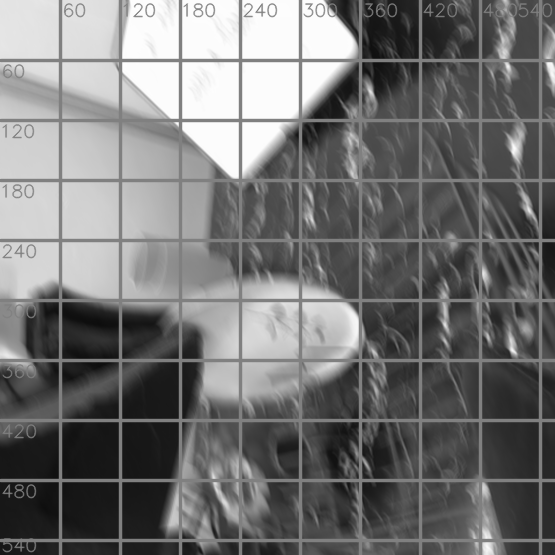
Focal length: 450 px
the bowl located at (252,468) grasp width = 0.104 metres
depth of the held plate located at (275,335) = 0.449 metres
